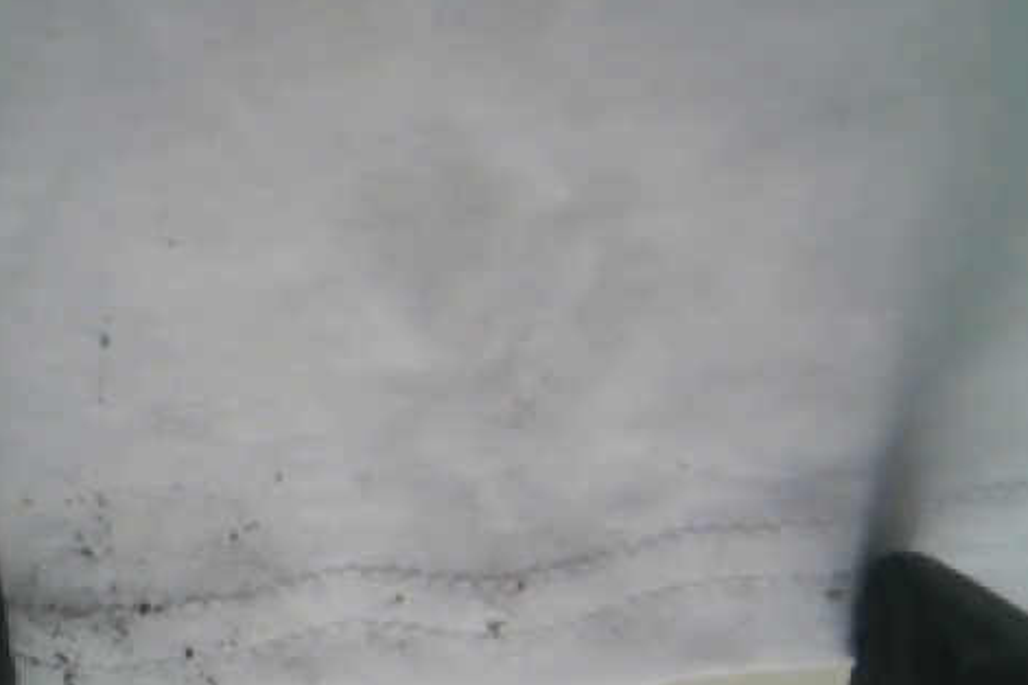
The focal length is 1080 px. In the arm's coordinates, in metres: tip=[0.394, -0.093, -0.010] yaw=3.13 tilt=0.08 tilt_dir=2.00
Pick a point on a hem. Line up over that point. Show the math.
Hem: at (434, 596)
Where the gripper would land: (442, 641)
Error right in the picture ≈ -0.001 m
Error up in the picture ≈ 0.005 m
Picture right, in the arm's axes = (cos(yaw), sin(yaw)) = (cos(3.13), sin(3.13)) = (-1.000, 0.012)
Picture up, in the arm's axes = (-sin(yaw), cos(yaw)) = (-0.012, -1.000)
Move = error right × picture right + error up × picture up = -0.001 × (-1.000, 0.012) + 0.005 × (-0.012, -1.000) = (0.001, -0.005) m
Target = tip + move = (0.394, -0.093) + (0.001, -0.005) = (0.395, -0.098) m
Length of the move = √(0.001² + (-0.005)²) = 0.005 m
Lined up to begin with (within 0.02 m)? 0.005 < 0.02, so yes
